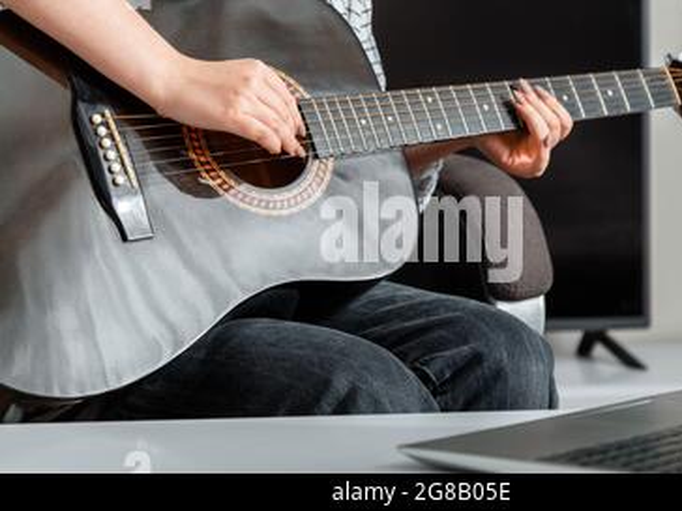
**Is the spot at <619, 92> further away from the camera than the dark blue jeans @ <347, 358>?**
Yes

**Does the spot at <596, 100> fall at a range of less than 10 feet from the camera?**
Yes

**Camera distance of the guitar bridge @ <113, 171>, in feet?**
Close to 7.0 feet.

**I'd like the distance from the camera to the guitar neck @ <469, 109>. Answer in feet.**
Roughly 7.8 feet from the viewpoint.

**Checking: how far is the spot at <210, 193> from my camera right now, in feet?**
Close to 7.2 feet.

